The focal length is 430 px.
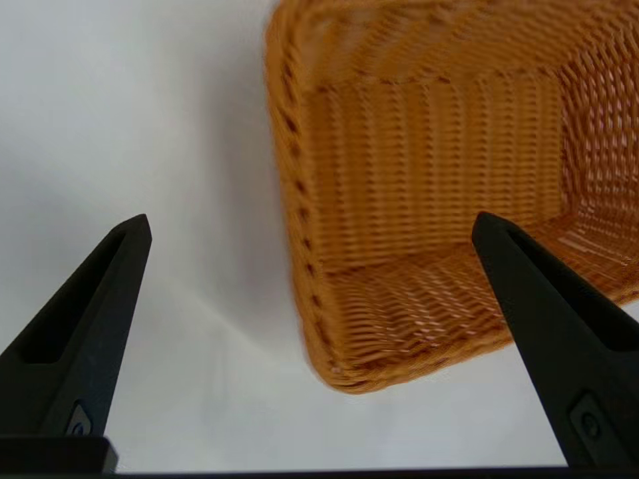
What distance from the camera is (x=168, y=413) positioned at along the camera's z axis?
0.892 ft

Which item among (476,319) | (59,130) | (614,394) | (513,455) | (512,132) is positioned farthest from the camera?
(513,455)

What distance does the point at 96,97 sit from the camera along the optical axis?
0.228 meters

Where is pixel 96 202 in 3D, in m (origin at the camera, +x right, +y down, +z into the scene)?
(-0.127, -0.021, 0.236)

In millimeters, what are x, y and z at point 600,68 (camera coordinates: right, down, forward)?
(209, -128, 338)

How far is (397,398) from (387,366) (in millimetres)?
139

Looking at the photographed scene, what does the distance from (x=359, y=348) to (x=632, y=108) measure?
0.273 metres

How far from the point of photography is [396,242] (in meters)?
0.320

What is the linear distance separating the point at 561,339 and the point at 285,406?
0.254 meters

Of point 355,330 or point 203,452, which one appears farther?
point 203,452

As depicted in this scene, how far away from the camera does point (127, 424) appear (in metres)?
0.261

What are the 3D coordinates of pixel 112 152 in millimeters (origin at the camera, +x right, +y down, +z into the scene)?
(-118, -50, 235)

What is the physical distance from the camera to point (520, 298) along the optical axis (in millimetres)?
104

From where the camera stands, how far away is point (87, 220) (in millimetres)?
235

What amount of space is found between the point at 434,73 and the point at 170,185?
0.196 meters

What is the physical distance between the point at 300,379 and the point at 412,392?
0.343 feet

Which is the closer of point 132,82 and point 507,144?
point 132,82

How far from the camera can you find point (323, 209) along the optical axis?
29.4 centimetres

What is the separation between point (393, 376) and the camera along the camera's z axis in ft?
0.758

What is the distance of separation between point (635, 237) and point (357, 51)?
0.251 meters

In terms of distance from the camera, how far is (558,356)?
0.089 m

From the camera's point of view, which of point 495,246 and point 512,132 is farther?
point 512,132

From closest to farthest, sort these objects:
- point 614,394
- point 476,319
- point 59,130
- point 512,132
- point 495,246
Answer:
1. point 614,394
2. point 495,246
3. point 59,130
4. point 476,319
5. point 512,132
